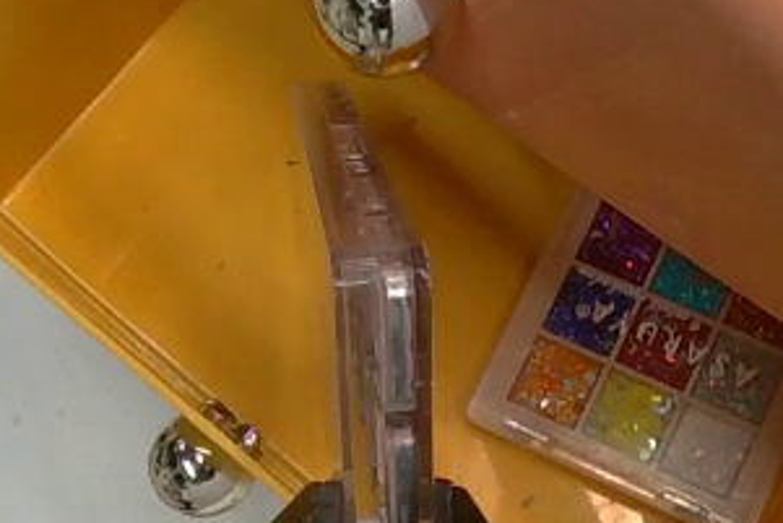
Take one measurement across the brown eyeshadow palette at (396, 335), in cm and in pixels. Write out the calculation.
Physical size ≈ 1.4 cm
Edge pixels: (335, 341), (431, 332)
Size in the image = sqrt((431 - 335)^2 + (341 - 332)^2) = 96 px
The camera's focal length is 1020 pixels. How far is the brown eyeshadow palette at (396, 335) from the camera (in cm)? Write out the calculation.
Depth = focal length * physical size / size in the image = 1020 * 1.4 / 96 = 14.9 cm
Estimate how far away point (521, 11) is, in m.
0.143
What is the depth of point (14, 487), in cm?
36.3
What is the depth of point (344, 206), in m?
0.158
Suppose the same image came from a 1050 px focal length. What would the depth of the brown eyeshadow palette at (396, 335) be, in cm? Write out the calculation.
Depth = focal length * physical size / size in the image = 1050 * 1.4 / 96 = 15.3 cm
